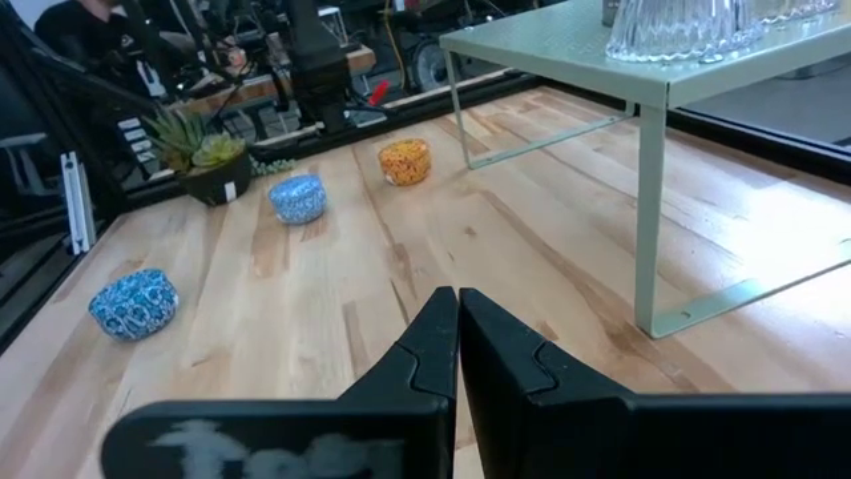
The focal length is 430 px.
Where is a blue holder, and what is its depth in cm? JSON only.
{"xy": [297, 194], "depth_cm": 47.3}
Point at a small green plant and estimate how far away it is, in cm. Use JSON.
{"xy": [222, 147], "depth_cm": 59.4}
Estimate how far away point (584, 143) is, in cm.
51.3
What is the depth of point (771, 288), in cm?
26.7
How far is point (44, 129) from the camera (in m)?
0.59
